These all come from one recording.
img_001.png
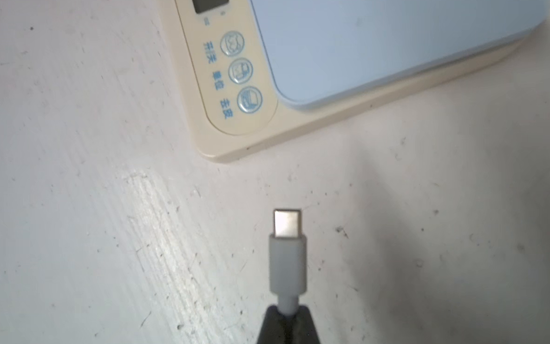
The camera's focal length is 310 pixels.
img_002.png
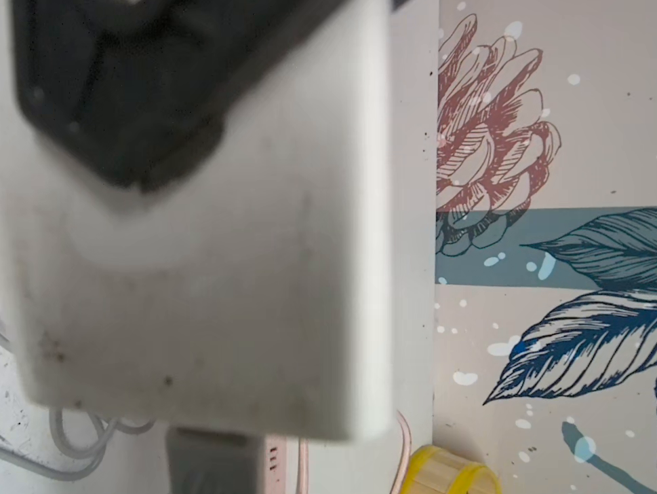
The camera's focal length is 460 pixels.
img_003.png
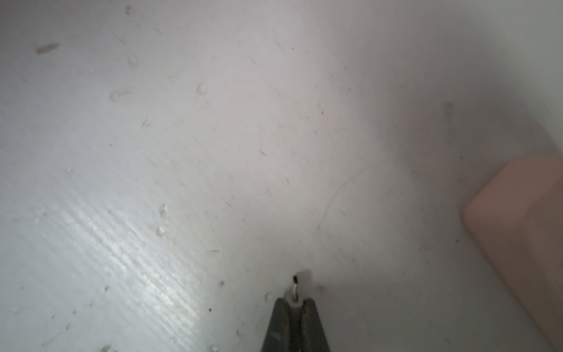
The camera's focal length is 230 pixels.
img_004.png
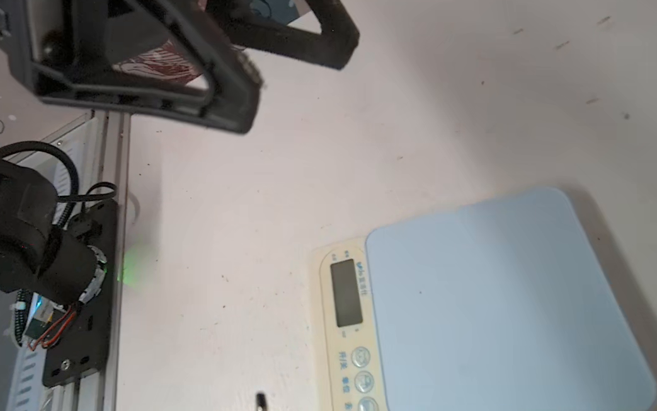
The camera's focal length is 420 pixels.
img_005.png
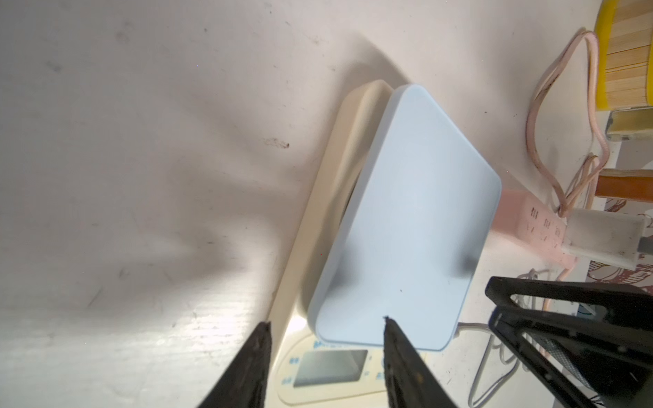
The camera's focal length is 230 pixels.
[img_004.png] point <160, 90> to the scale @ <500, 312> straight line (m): 0.218
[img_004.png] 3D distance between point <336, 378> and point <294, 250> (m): 0.115
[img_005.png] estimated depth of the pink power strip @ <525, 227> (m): 0.231
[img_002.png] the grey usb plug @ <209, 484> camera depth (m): 0.072
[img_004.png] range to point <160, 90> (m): 0.127
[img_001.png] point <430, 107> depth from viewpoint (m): 0.162
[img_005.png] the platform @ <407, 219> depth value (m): 0.123
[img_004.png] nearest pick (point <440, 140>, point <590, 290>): point <590, 290>
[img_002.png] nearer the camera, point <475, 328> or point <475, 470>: point <475, 470>
